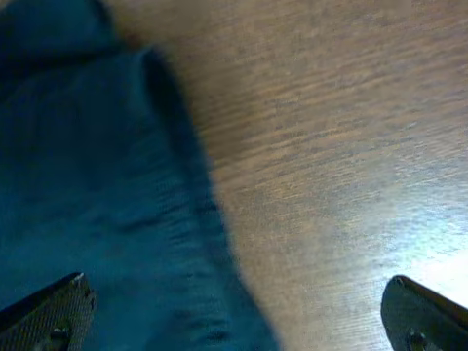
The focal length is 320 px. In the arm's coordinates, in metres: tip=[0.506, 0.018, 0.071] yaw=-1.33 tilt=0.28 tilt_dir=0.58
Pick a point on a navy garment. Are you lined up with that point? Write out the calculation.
Navy garment: pixel (69, 190)
Going straight down, the gripper lands at: (251, 218)
Offset right in the picture ≈ -0.098 m
Offset up in the picture ≈ 0.014 m
Picture right, in the arm's axes = (cos(yaw), sin(yaw)) = (cos(-1.33), sin(-1.33)) = (0.238, -0.971)
Picture up, in the arm's axes = (-sin(yaw), cos(yaw)) = (0.971, 0.238)
Move = offset right × picture right + offset up × picture up = -0.098 × (0.238, -0.971) + 0.014 × (0.971, 0.238) = (-0.010, 0.098) m
New position = tip + move = (0.506, 0.018) + (-0.010, 0.098) = (0.496, 0.116) m
Length of the move = √((-0.010)² + 0.098²) = 0.099 m
Lined up (within 0.02 m)? 0.099 ≥ 0.02, so no
